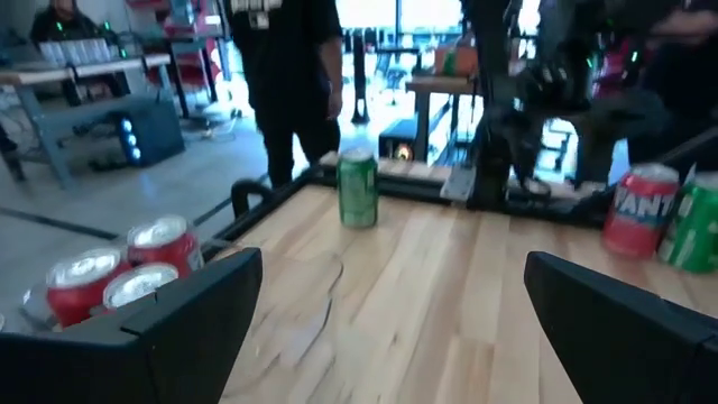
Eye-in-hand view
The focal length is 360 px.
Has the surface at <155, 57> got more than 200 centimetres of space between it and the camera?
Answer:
yes
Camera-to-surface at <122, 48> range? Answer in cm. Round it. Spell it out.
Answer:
three hundred fifty-four centimetres
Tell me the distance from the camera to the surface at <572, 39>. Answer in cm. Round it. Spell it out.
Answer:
thirty-seven centimetres
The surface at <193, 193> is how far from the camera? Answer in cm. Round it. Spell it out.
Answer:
two hundred ninety-nine centimetres
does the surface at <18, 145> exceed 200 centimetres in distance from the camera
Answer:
yes
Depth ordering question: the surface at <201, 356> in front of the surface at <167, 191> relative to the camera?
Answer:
yes
